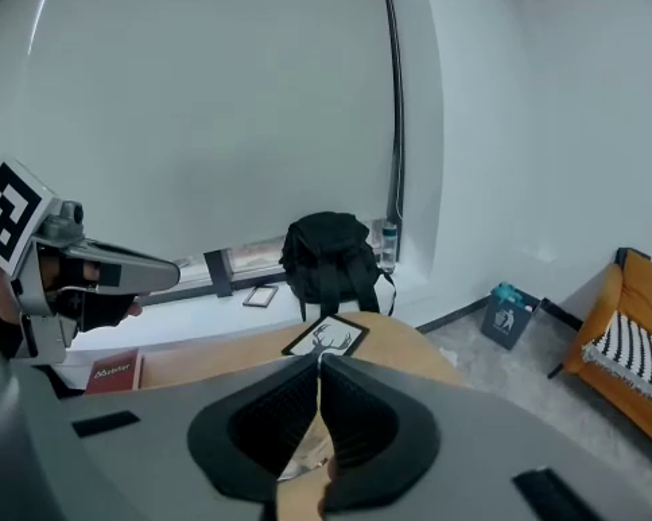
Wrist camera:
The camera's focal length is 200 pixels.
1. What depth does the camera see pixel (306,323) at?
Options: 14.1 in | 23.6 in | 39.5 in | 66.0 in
23.6 in
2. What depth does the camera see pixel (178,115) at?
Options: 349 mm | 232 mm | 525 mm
525 mm
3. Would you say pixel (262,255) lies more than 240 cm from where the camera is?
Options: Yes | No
No
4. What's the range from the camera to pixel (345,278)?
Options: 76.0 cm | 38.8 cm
76.0 cm
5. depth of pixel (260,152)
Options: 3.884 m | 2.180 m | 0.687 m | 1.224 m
0.687 m
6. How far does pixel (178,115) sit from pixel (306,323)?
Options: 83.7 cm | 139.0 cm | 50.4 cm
83.7 cm
